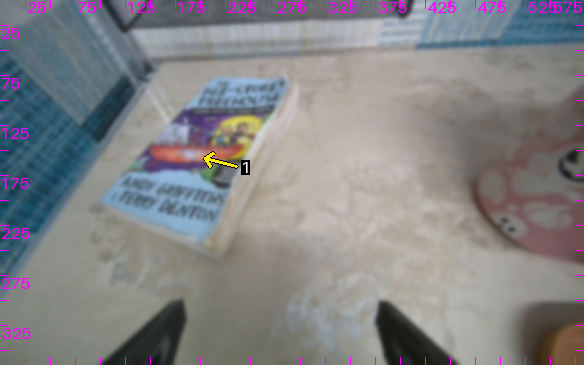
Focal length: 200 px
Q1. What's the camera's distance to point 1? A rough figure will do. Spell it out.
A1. Eight inches

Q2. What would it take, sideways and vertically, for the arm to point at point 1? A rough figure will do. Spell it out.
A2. Left: three inches / up: one inch

